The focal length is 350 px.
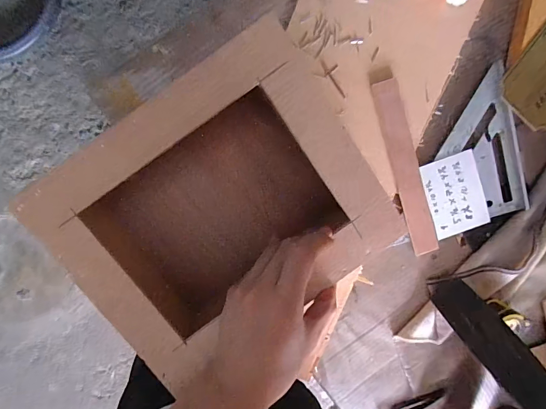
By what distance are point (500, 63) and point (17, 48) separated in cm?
121.3

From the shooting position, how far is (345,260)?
310 mm

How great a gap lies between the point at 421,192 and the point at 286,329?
279mm

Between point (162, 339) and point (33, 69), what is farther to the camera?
point (33, 69)

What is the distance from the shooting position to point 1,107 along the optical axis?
3.447ft

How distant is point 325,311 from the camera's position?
0.300m

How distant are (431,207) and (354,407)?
0.285 meters

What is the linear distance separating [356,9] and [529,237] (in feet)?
1.148

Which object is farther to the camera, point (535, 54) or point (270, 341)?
point (535, 54)

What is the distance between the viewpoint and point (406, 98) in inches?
16.74

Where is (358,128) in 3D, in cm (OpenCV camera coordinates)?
(10.1, -9.0, 42.6)

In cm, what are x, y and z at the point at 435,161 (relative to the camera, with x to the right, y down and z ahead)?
(19.8, -5.2, 44.2)

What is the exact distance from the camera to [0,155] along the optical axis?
1083mm

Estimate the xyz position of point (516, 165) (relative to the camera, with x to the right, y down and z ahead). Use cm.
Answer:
(29.7, -4.8, 44.6)

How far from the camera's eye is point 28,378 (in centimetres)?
115.1

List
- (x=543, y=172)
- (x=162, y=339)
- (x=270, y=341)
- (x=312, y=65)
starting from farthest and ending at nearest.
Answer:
(x=543, y=172) → (x=312, y=65) → (x=162, y=339) → (x=270, y=341)

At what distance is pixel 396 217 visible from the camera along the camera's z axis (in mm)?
315

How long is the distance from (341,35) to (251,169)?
0.182 meters

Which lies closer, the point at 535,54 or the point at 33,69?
the point at 535,54

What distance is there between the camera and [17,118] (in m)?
1.061

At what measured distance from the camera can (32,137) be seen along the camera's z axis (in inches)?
42.36

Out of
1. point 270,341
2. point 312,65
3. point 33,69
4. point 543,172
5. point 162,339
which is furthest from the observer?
point 33,69

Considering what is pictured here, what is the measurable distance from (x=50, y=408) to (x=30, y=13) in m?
1.277
